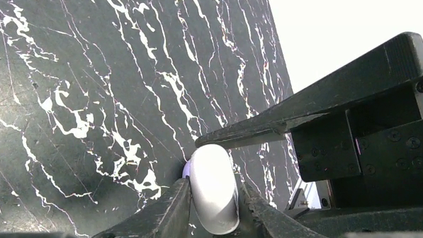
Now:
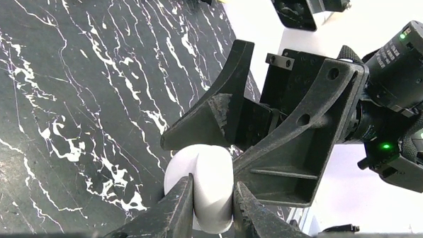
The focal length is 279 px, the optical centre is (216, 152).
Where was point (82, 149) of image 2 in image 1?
[90, 123]
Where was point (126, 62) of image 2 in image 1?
[141, 10]
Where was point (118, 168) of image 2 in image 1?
[131, 143]
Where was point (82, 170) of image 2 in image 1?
[91, 148]
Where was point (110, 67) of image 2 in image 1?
[122, 16]
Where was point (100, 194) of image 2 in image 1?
[111, 175]
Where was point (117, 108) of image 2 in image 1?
[131, 70]
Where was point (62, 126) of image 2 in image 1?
[66, 94]
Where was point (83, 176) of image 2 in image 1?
[92, 155]
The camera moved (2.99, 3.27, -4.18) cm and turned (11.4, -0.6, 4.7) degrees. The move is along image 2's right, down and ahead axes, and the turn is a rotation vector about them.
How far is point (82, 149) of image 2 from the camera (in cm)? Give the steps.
Match in image 1: (90, 123)
Lens distortion: small
With the camera's turn undone = (90, 123) rotated by (-11.4, 0.6, -4.7) degrees = (93, 189)
Disparity in y = 189 - 149 = 40 px
Pixels from centre = 189 - 152 = 37 px
Depth = (focal length · move down - pixels from centre · move ahead) / disparity = (279 · 3.27 - 37 · (-4.18)) / 40 = (912.33 - (-154.66)) / 40 = 1066.99 / 40 = 26.7 cm
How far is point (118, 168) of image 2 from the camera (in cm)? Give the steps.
Match in image 1: (131, 143)
Lens distortion: small
With the camera's turn undone = (131, 143) rotated by (-11.4, 0.6, -4.7) degrees = (135, 206)
Disparity in y = 206 - 168 = 38 px
Pixels from centre = 206 - 152 = 54 px
Depth = (focal length · move down - pixels from centre · move ahead) / disparity = (279 · 3.27 - 54 · (-4.18)) / 38 = (912.33 - (-225.72)) / 38 = 1138.05 / 38 = 29.9 cm
